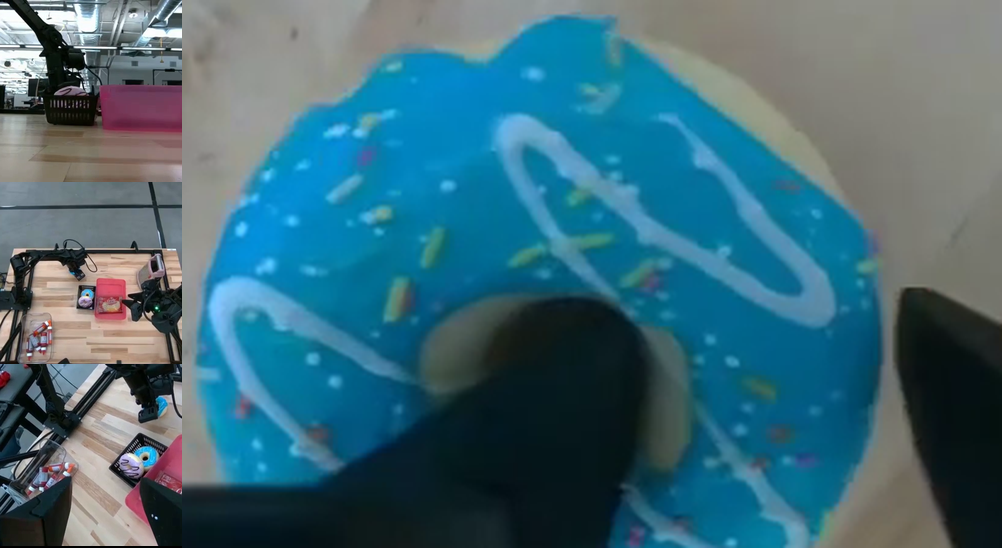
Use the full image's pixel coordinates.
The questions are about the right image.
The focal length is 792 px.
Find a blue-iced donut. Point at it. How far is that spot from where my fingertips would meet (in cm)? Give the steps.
Where the fingertips would meet: at (776, 327), depth: about 11.0 cm
Blue-iced donut: at (383, 269), depth: about 7.8 cm
Forward = object depth - fingertip depth = 7.8 - 11.0 = -3.2 cm
Right of the fingertips: about -4.2 cm
Down from the fingertips: about -1.1 cm
Straight-line distance = sqrt(forward^2 + right^2 + down^2) = sqrt((-3.2)^2 + (-4.2)^2 + (-1.1)^2) = 5.4 cm
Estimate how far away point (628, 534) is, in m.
0.090
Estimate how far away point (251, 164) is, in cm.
11.0
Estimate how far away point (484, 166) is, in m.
0.077
